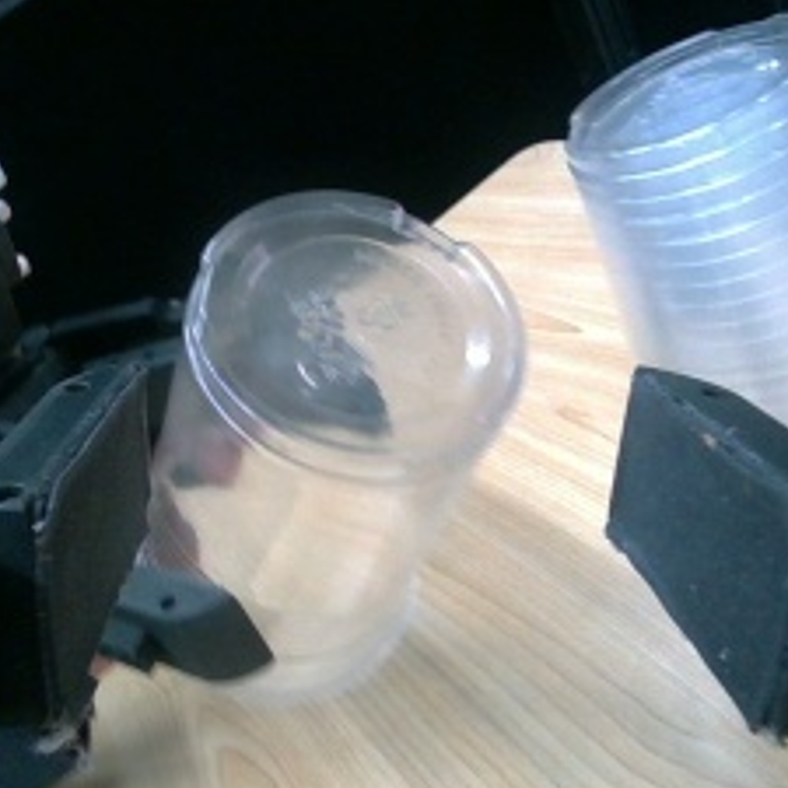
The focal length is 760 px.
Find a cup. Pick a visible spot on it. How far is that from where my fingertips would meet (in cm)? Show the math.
Where the fingertips would meet: at (366, 443), depth ≈ 11.2 cm
Cup: at (351, 358), depth ≈ 10.9 cm
Ahead = object depth - fingertip depth = 10.9 - 11.2 = -0.3 cm
Right of the fingertips ≈ -0.2 cm
Down from the fingertips ≈ -1.2 cm
Total distance = sqrt(ahead^2 + right^2 + down^2) = sqrt((-0.3)^2 + (-0.2)^2 + (-1.2)^2) = 1.3 cm
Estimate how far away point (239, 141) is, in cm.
120.3
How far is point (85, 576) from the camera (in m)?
0.080
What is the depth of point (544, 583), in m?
0.305
